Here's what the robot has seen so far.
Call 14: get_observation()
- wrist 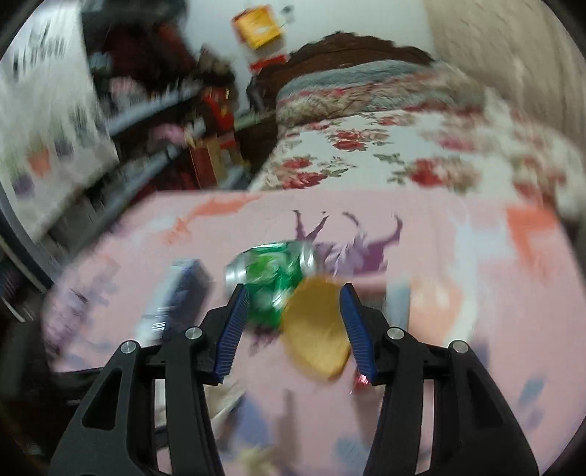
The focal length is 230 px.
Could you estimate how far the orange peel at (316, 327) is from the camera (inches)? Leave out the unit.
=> 7.3
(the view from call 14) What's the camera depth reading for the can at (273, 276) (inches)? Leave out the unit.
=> 8.7
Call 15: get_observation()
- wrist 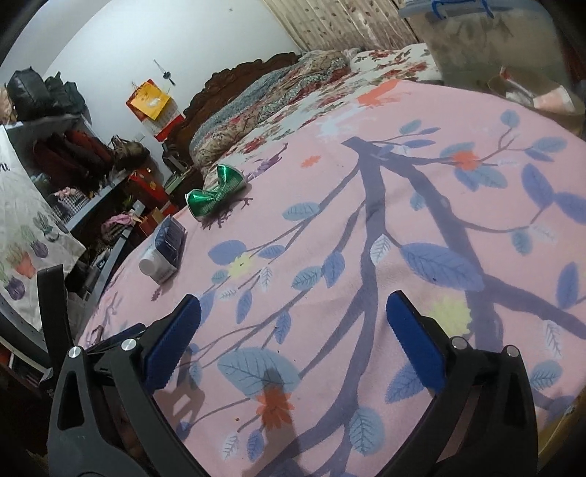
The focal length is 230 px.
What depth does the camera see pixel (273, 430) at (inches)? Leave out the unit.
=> 3.7
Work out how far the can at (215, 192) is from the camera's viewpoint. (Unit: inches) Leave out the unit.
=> 13.3
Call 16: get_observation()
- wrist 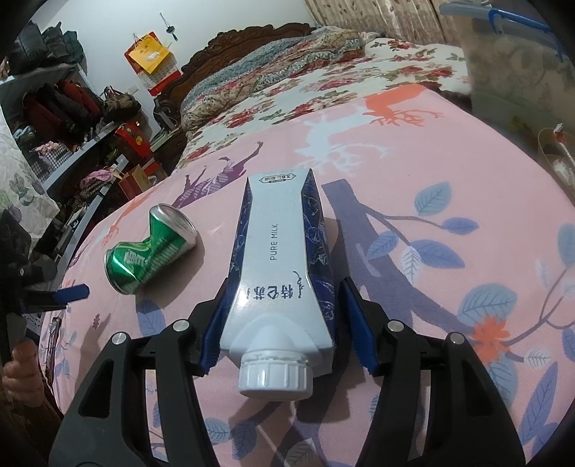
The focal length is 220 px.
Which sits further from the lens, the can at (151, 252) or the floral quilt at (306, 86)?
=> floral quilt
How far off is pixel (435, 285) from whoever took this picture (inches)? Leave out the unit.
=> 4.1
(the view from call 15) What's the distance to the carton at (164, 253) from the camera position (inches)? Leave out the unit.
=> 11.2
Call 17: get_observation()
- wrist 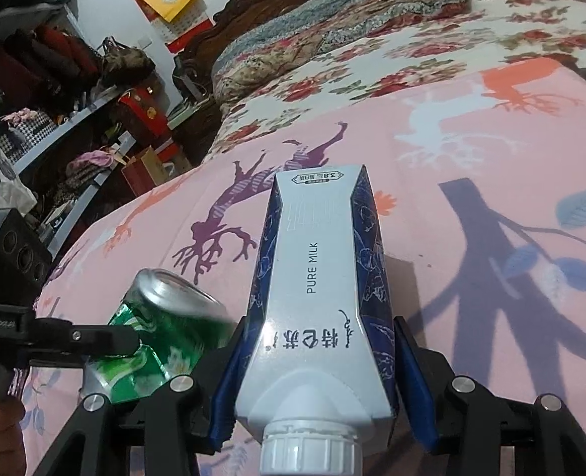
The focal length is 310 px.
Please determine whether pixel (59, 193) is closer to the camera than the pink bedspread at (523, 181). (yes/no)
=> No.
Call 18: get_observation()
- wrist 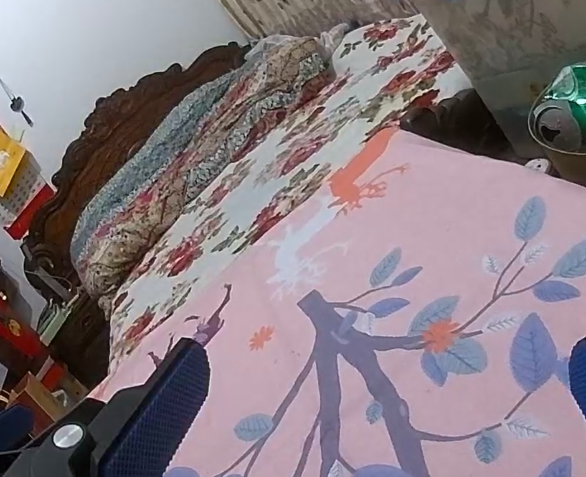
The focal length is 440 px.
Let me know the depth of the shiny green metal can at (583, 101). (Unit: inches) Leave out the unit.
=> 13.4
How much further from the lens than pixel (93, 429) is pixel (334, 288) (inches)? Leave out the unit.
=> 13.2
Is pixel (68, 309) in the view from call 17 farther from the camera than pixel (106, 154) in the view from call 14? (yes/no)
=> No.
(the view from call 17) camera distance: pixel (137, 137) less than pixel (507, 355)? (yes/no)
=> No.
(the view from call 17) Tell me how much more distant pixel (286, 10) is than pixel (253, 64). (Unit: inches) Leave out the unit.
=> 19.9
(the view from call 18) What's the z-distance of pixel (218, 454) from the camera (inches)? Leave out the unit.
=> 13.4
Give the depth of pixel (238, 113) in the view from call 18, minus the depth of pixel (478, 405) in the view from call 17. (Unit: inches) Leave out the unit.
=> 66.7
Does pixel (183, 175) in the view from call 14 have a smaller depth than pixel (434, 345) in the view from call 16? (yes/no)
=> No.
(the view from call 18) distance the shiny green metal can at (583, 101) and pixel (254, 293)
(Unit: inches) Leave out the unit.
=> 16.6
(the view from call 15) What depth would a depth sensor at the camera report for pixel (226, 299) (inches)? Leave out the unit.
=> 7.7
